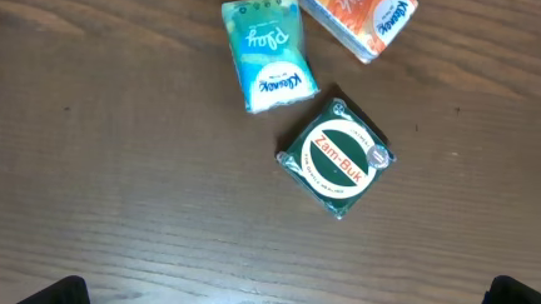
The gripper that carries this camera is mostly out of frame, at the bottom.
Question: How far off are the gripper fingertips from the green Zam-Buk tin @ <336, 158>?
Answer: About 201 mm

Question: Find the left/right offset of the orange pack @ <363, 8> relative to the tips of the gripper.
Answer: 55 mm right

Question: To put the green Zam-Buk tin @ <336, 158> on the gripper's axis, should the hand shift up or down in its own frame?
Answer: Down

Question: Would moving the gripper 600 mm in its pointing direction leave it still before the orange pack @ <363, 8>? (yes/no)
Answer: No

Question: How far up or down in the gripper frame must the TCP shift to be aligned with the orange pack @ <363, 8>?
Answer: 41 mm up

